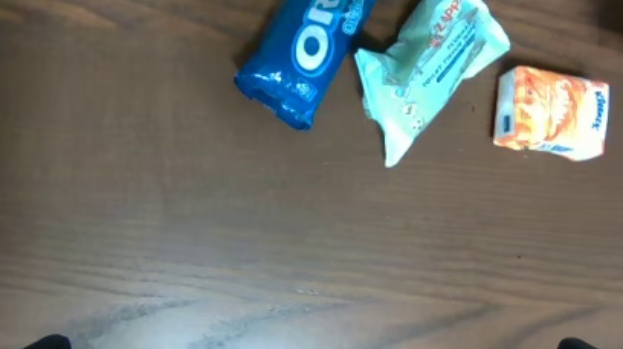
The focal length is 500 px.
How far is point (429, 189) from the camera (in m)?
0.365
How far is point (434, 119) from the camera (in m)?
0.365
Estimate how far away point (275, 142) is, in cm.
34.9
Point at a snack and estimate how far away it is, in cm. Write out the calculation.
Location: (551, 107)
Opposite edges: (497, 103), (606, 123)
Size in pixels = sqrt((606 - 497)^2 + (123 - 103)^2) = 111 px
Real size: about 7.7 cm
Distance from the camera = focal length * real size / size in pixels = 500 * 7.7 / 111 = 34.7 cm
